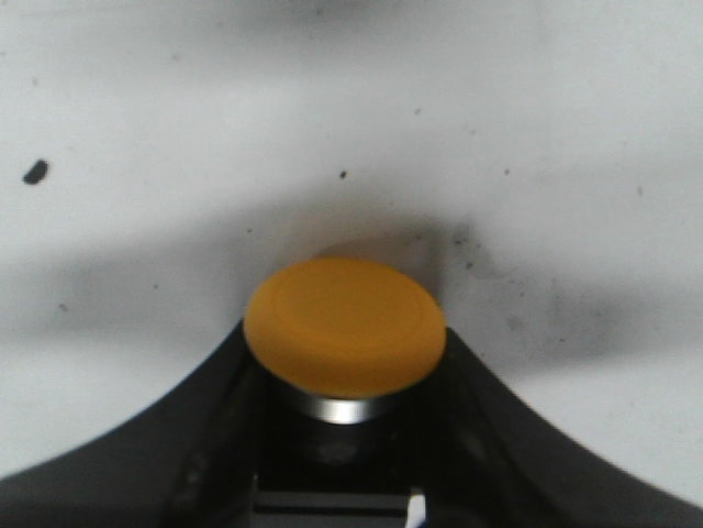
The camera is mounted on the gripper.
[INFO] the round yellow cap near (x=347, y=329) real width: 0.038 meters.
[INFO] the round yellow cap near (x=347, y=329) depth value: 0.101 meters.
